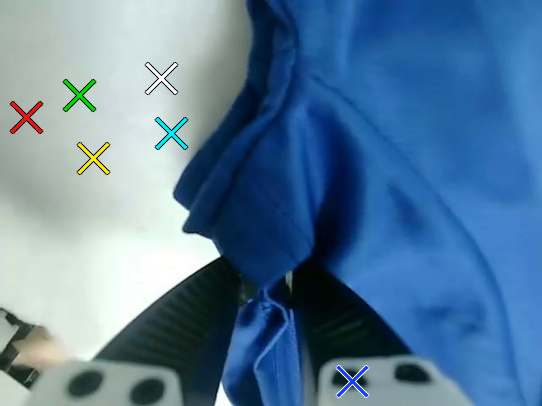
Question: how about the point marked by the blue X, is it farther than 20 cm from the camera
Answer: No.

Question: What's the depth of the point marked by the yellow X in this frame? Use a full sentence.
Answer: Along the camera's viewing axis, the point marked by the yellow X is 10.4 cm out.

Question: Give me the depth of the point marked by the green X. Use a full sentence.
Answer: The camera depth at the point marked by the green X is 9.6 cm.

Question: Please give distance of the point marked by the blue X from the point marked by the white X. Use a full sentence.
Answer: The segment joining the point marked by the blue X and the point marked by the white X has a length of 7.9 cm.

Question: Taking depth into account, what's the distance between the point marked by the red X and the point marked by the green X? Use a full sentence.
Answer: As the crow flies, the point marked by the red X to the point marked by the green X is 1.8 cm.

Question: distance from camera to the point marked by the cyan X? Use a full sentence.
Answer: The z-distance from the camera to the point marked by the cyan X is 9.7 cm.

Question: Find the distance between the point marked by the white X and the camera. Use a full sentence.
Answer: The estimated depth of the point marked by the white X from the camera is 9.1 cm.

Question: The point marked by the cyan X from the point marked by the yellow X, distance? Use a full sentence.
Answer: The straight-line distance between the point marked by the cyan X and the point marked by the yellow X is 2.5 cm.

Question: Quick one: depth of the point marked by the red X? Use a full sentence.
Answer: Seen from the camera, the point marked by the red X lies at a depth of 10.1 cm.

